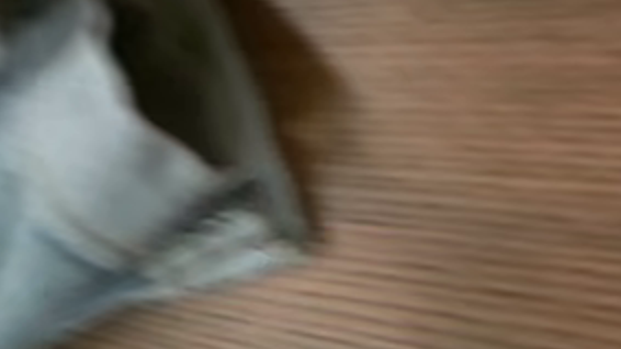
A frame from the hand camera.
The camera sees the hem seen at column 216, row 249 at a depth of 15.5 centimetres.
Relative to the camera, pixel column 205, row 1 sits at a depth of 14.9 centimetres.
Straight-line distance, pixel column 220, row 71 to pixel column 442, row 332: 6.8 centimetres.
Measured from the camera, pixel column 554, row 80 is 12.8 centimetres away.
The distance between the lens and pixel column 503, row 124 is 13.2 centimetres.
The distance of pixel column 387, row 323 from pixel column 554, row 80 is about 5.4 centimetres.
